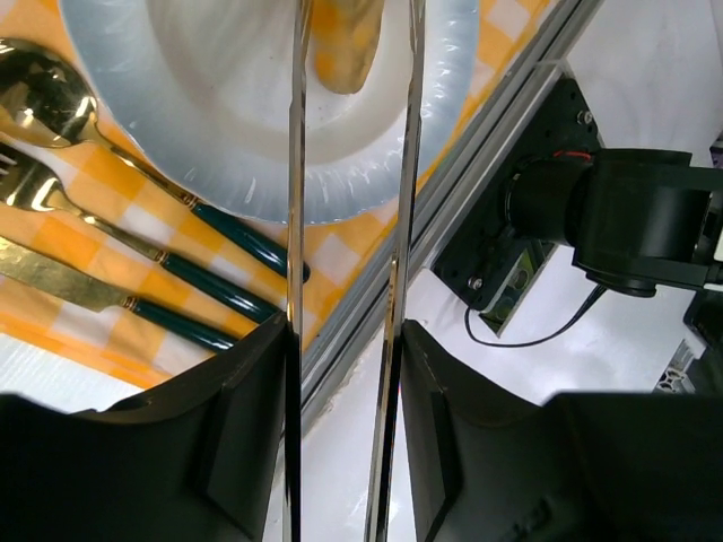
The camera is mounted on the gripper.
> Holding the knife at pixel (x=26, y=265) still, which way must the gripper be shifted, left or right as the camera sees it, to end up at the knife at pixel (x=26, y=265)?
left
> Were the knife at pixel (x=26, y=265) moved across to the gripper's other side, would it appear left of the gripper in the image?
no
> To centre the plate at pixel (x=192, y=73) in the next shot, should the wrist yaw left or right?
left
